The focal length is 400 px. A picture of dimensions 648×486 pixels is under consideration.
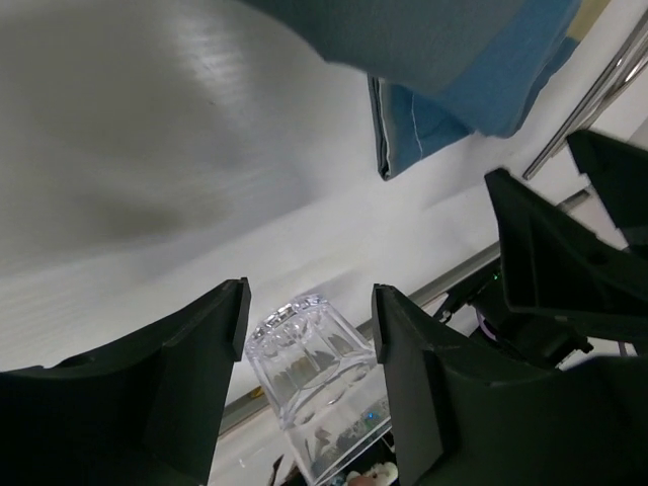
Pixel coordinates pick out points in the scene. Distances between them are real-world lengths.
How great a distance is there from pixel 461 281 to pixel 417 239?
0.668ft

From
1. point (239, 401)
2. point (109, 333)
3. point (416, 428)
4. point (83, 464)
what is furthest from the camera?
point (239, 401)

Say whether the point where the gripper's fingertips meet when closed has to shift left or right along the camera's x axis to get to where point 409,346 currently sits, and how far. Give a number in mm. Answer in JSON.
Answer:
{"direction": "right", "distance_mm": 26}

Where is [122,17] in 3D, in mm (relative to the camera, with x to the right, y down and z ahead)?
(-45, -51, 87)

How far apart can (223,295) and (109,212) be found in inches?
1.68

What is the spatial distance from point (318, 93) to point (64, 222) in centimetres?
9.0

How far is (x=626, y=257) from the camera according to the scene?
0.557 feet

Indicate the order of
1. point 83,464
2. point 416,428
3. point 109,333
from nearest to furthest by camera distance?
point 83,464
point 416,428
point 109,333

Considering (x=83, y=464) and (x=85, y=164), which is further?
(x=85, y=164)

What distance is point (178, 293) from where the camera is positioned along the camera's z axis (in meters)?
0.174

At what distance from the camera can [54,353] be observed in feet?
0.502

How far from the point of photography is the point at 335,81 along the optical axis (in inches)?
5.45

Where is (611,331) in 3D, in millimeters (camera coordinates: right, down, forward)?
(125, 37, 171)

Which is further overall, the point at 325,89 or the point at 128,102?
the point at 325,89

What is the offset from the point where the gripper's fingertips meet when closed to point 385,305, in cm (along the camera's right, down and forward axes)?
(2.6, 0.2, -2.0)

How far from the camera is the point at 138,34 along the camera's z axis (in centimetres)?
9.1

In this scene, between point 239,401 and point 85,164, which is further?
point 239,401

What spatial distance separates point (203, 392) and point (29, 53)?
8.8cm

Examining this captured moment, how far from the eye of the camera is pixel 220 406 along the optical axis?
0.124m

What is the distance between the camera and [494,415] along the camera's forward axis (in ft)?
0.163

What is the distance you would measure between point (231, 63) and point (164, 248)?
0.074 metres

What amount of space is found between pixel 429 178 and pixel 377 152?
0.074 meters

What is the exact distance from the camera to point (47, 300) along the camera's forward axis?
0.133m

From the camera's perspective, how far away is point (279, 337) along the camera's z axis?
9.94 inches

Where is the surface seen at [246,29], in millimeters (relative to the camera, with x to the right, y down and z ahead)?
(-21, -58, 105)

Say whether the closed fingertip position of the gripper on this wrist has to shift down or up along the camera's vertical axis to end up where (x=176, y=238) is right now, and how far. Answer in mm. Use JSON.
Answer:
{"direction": "up", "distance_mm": 20}

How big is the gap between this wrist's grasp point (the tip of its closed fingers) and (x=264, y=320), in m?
0.107
